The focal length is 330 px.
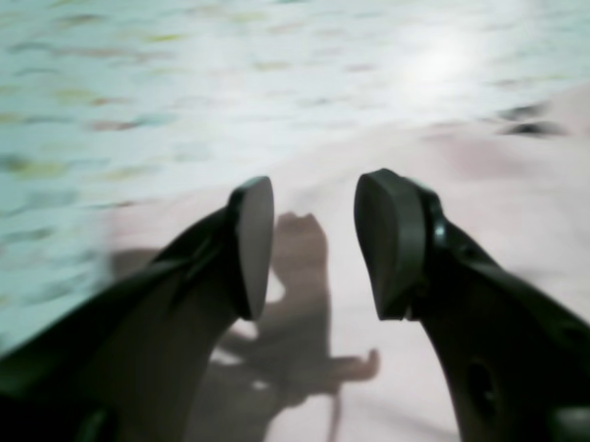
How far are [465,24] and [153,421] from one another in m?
0.337

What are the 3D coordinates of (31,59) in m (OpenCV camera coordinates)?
(-0.168, -0.104, 0.232)

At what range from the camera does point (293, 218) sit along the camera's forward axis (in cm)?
20.6

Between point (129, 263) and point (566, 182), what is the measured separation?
28.2cm

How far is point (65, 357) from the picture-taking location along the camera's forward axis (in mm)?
53

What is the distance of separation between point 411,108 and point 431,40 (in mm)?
71

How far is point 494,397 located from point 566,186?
0.699 ft

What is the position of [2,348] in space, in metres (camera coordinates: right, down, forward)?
(-0.152, 0.067, 0.189)

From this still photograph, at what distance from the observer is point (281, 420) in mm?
175

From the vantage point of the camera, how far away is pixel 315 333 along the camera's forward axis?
187 mm

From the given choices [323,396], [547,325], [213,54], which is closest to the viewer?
[547,325]

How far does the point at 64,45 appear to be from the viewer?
0.237 meters

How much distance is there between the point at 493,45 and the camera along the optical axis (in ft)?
0.871

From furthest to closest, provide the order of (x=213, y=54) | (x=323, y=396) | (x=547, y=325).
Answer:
(x=213, y=54) → (x=323, y=396) → (x=547, y=325)

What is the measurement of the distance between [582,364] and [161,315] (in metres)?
0.072

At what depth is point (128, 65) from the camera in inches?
9.32

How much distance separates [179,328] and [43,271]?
171mm

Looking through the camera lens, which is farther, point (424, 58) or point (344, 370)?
point (424, 58)

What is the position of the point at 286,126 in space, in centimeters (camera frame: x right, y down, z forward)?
(-0.5, -6.5, 23.1)

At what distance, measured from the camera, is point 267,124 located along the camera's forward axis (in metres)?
0.231

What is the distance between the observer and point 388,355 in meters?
0.184

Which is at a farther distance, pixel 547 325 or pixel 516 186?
pixel 516 186
